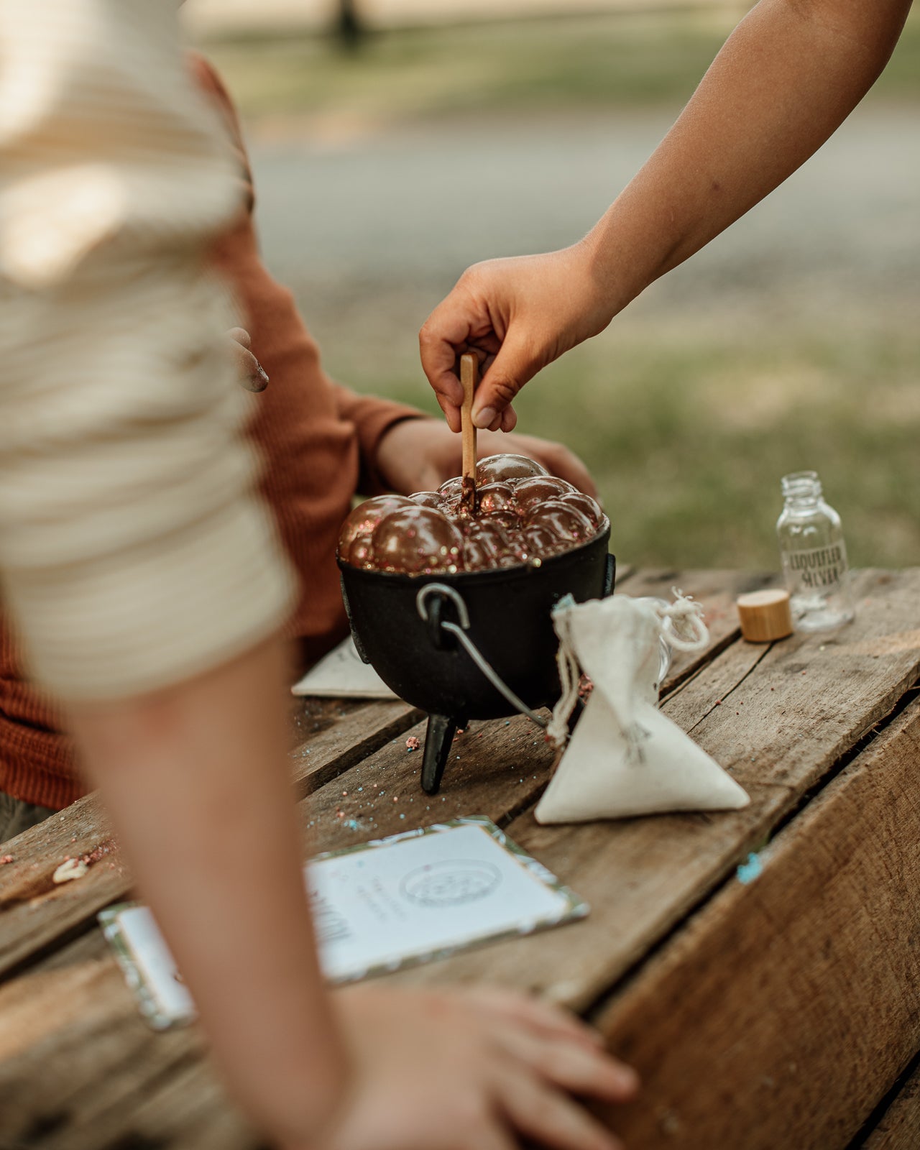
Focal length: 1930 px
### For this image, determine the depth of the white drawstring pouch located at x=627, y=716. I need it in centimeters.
Estimated at 83 centimeters.

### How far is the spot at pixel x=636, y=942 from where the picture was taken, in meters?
Estimated at 0.75 meters.

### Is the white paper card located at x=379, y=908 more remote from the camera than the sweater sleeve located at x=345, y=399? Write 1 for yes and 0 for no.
0

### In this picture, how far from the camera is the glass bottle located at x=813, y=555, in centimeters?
Roughly 107 centimeters.

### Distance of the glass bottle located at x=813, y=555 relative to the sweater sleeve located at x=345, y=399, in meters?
0.36 meters or so.

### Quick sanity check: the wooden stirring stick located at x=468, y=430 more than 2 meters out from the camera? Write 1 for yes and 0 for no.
0

